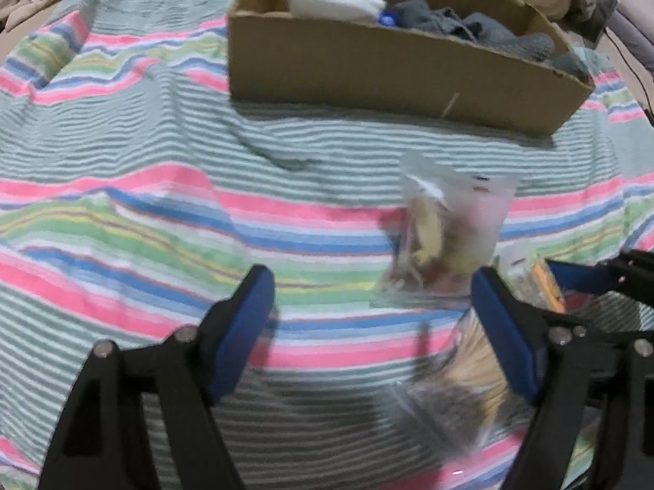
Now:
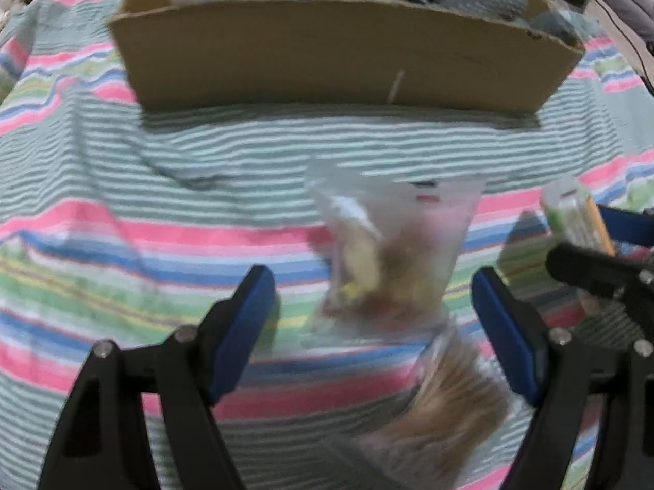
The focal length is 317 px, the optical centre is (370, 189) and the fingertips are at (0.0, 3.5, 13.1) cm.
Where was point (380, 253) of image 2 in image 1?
[444, 229]
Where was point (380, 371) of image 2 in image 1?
[430, 330]
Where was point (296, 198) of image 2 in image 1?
[373, 184]
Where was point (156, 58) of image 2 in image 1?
[261, 55]
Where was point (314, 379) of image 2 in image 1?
[377, 334]
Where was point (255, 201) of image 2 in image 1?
[339, 183]
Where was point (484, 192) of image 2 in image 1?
[511, 195]
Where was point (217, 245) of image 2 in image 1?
[303, 218]
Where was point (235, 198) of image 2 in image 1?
[322, 180]
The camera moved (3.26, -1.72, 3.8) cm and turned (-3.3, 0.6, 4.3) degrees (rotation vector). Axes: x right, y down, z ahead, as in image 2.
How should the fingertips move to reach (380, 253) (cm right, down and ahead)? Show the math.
Match in image 1: (444, 229)
Lens distortion: small
With the camera's turn undone = (444, 229) rotated by (3.3, -0.6, -4.3) degrees = (442, 205)
Parallax in x = 442 − 380 = 62 px
Pixels from centre = 442 − 370 = 72 px
Depth = (focal length × move right − pixels from centre × move ahead) / parallax = (317 × 3.26 − 72 × 3.8) / 62 = (1033.42 − 273.6) / 62 = 759.82 / 62 = 12.3 cm
Right of the camera = (x − centre x) × depth / focal length = (380 − 370) × 12.3 / 317 = 0.4 cm
Down from the camera = (y − centre y) × depth / focal length = (253 − 189) × 12.3 / 317 = 2.5 cm
From the fingertips = (right, down, depth) − fingertips = (0.4, 2.5, 12.3) − (0.0, 3.5, 13.1) = (0.4, -1.0, -0.8) cm
Between the fingers? maybe
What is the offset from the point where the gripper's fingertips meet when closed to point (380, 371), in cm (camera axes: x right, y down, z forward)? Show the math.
Match in image 1: (430, 330)
Lens distortion: too large to triangulate
Depth ≈ 12.8 cm
Right of the camera ≈ 0.5 cm
Down from the camera ≈ 8.3 cm
From the fingertips = (right, down, depth) − fingertips = (0.5, 8.3, 12.8) − (0.0, 3.5, 13.1) = (0.5, 4.8, -0.3) cm
Between the fingers? no
